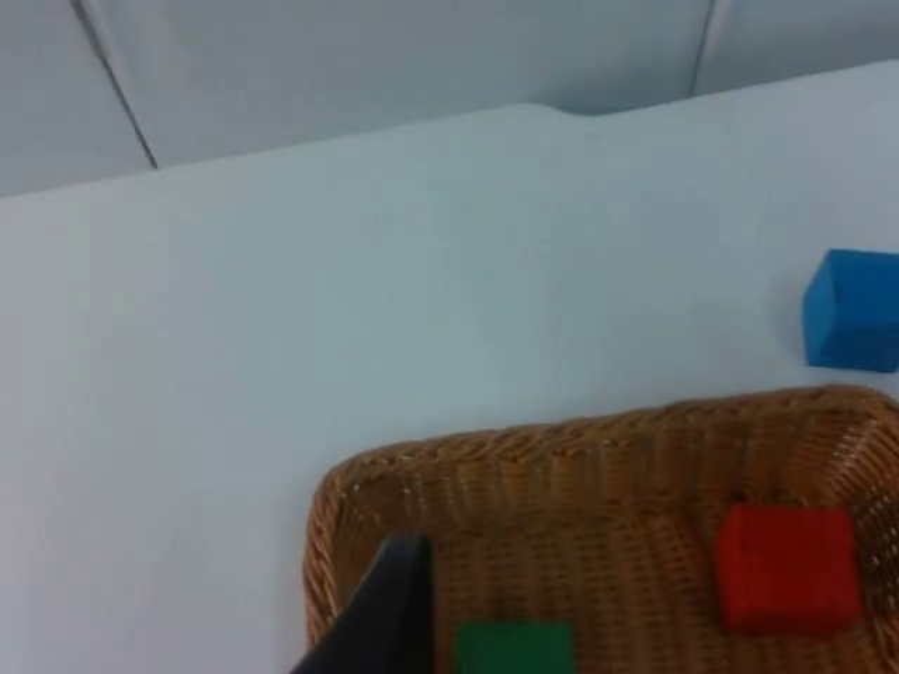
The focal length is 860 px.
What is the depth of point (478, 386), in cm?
50.2
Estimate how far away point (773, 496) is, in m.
0.447
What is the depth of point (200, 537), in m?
0.461
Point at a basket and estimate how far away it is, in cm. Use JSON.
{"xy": [337, 506], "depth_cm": 40.2}
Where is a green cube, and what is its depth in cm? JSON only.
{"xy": [516, 649], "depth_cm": 36.6}
